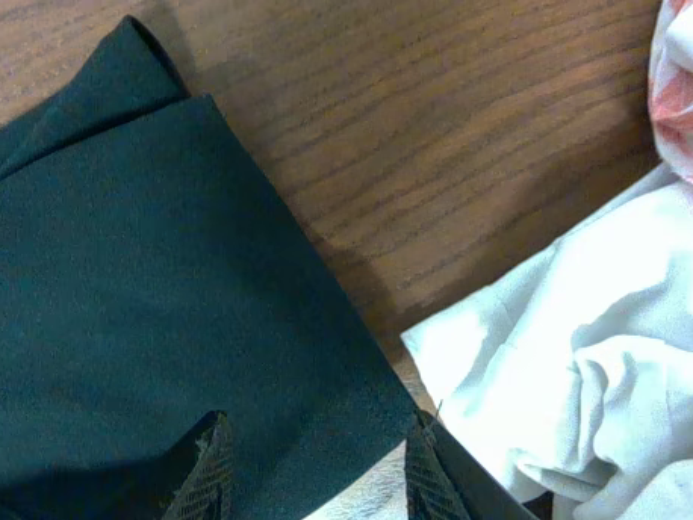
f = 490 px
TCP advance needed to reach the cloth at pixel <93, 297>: 3 inches
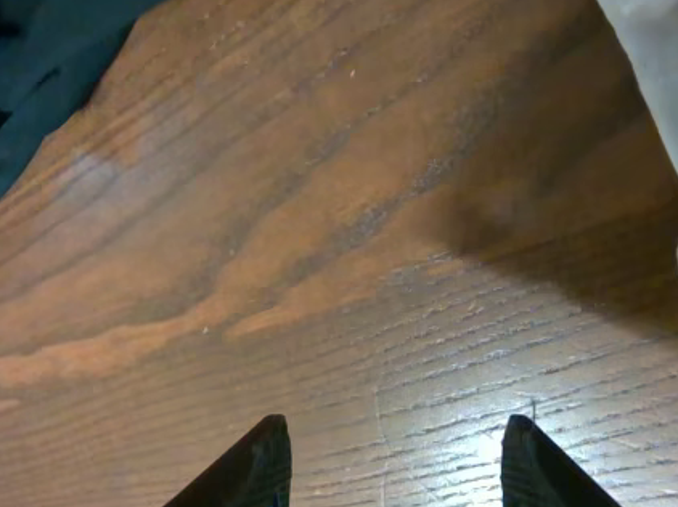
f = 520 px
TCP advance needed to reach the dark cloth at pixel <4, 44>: 6 inches
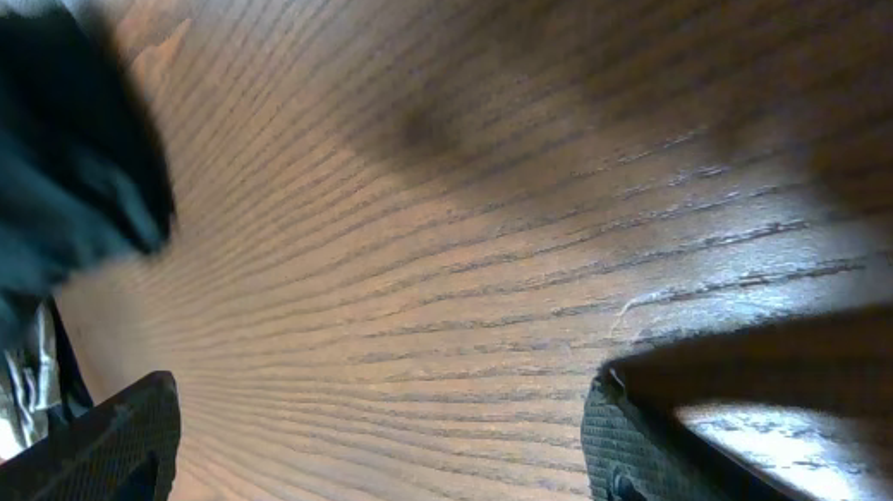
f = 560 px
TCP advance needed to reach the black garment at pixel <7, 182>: 4 inches
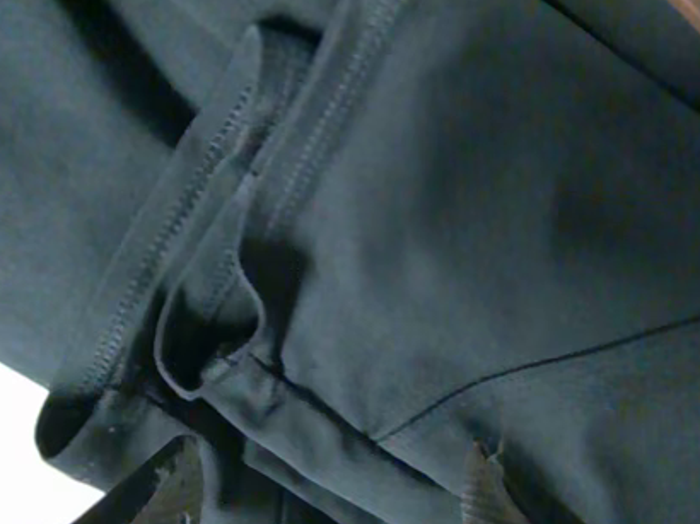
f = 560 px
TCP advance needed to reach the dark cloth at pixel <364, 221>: 2 inches
